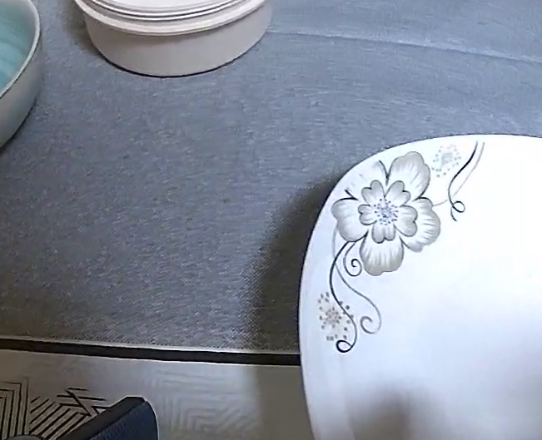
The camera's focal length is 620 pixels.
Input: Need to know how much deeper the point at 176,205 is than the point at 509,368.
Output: approx. 5.5 cm
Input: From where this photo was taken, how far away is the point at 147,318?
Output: approx. 27.3 cm
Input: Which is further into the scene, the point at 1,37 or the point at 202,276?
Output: the point at 1,37
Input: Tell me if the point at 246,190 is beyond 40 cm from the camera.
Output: no
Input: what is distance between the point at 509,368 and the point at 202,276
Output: approx. 14.5 cm
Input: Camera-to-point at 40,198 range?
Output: approx. 30.7 cm
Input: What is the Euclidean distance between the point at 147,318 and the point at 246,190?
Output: approx. 8.2 cm
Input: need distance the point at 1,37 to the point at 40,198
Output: approx. 11.1 cm
